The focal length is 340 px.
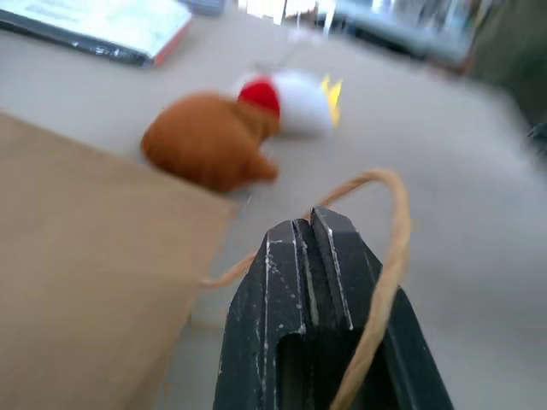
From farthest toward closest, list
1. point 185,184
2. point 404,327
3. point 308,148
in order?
1. point 308,148
2. point 185,184
3. point 404,327

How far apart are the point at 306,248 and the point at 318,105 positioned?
0.929 feet

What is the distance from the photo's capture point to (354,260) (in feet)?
0.216

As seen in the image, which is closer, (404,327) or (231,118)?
(404,327)

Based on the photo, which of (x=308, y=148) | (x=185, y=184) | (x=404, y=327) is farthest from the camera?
(x=308, y=148)

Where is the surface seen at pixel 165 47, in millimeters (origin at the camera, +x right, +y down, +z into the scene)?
(-126, -183, 389)

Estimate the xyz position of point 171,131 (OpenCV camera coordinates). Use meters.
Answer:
(-0.067, -0.047, 0.220)

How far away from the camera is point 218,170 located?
0.219 meters

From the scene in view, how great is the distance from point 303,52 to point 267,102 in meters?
0.342

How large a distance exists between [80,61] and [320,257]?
1.274ft

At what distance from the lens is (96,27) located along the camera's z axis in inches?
14.59

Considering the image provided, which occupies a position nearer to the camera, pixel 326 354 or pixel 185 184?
pixel 326 354

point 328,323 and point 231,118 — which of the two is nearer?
point 328,323

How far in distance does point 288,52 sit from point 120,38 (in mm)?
285

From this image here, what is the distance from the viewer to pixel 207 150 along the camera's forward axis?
8.54 inches

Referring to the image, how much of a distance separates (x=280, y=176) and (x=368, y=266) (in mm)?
225

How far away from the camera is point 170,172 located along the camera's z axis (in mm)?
222

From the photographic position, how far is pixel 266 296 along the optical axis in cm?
6.1

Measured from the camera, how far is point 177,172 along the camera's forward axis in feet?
0.722

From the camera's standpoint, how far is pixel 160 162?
0.220 m

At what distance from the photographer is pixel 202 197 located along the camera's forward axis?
0.762 ft

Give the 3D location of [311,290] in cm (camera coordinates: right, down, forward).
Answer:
(0.7, 1.7, 6.4)

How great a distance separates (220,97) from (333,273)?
219 millimetres
